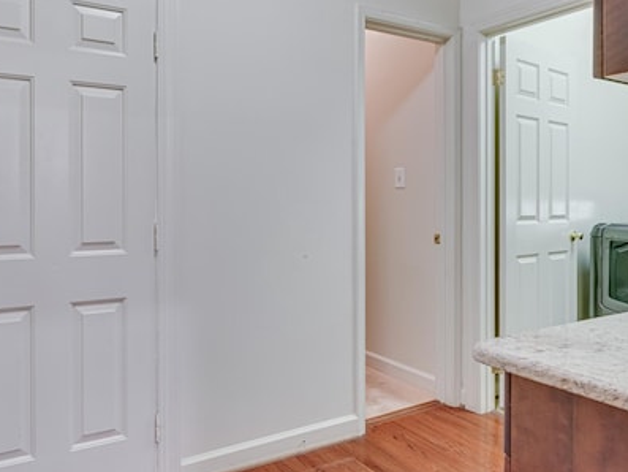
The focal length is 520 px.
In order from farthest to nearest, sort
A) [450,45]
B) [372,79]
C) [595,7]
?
[372,79] → [450,45] → [595,7]

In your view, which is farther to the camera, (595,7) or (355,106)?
(355,106)

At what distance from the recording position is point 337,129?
2355mm

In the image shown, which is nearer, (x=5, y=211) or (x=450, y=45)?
(x=5, y=211)

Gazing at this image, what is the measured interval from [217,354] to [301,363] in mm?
417

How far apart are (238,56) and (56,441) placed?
1.57 metres

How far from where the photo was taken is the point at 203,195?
198 cm

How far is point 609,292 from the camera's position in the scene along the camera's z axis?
3.19 metres

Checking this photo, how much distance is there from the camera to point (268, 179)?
2152 millimetres

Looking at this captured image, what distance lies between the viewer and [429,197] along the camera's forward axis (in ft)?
9.57

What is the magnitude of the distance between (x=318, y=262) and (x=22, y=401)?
1.27 m

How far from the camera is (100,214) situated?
1.77m

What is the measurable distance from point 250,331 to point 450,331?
1206 mm

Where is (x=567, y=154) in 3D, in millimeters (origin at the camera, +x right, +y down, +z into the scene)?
(1414, -469, 3117)

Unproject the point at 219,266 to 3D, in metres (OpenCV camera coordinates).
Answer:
(-0.38, 0.12, 2.05)

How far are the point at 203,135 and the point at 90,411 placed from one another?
1.08 m

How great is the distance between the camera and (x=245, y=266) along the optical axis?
2.12m

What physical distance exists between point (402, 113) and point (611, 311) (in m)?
1.61

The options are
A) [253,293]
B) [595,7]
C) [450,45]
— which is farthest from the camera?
[450,45]

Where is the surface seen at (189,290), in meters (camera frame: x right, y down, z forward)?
(-0.49, 0.21, 1.97)

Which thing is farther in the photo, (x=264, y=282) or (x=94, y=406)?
(x=264, y=282)

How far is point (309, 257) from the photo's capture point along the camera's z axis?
231 cm

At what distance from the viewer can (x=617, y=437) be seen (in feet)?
2.62
